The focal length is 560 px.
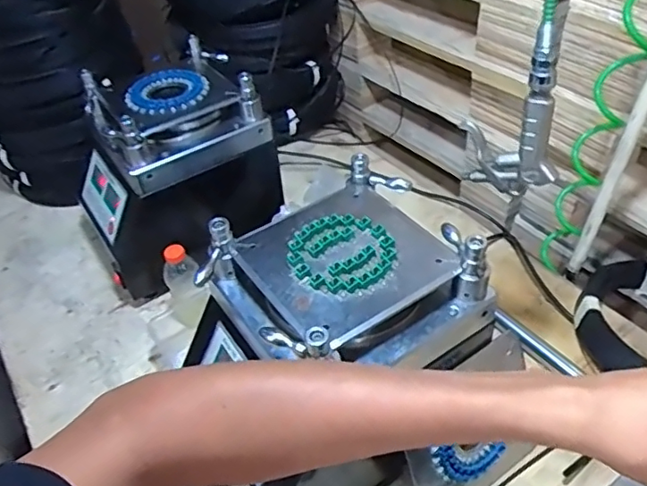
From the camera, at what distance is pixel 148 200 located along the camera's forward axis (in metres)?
0.800

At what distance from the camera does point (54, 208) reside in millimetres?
1081

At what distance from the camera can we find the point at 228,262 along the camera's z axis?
57.0 centimetres

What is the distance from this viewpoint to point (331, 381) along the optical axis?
1.030 ft

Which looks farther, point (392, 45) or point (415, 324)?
point (392, 45)

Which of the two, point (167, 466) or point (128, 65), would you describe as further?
point (128, 65)

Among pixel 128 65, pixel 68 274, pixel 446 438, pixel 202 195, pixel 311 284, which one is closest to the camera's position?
pixel 446 438

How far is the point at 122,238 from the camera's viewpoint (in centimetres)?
82.9

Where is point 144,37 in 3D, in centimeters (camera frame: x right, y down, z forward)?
(-34.8, -39.9, 109.7)

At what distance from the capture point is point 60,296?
914 millimetres

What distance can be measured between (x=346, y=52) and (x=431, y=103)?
0.227m

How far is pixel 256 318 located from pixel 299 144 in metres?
0.726

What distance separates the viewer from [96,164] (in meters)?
0.886

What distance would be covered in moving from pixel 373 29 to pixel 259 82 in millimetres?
293

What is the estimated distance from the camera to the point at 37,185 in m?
1.078

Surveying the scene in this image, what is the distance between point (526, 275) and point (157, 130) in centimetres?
59.0

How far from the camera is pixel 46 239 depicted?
3.402 ft

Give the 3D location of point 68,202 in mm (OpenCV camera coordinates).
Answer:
(-485, -77, 1073)

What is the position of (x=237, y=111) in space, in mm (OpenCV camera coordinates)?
(-129, -197, 844)

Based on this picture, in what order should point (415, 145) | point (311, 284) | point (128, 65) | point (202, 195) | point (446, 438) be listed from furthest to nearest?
point (415, 145) > point (128, 65) > point (202, 195) > point (311, 284) > point (446, 438)

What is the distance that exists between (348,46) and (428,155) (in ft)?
0.993

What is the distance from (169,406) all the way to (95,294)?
672mm
